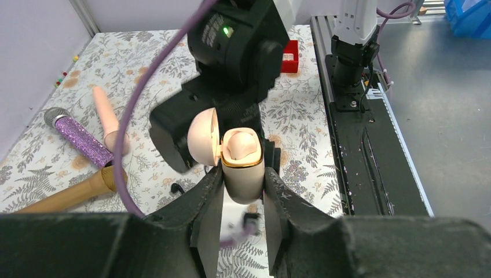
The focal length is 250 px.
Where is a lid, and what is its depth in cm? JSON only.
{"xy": [203, 134], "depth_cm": 11.8}
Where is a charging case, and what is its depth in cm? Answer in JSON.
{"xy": [208, 152], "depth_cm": 11.8}
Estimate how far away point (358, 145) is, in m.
0.496
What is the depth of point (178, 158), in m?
0.224
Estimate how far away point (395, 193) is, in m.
0.431
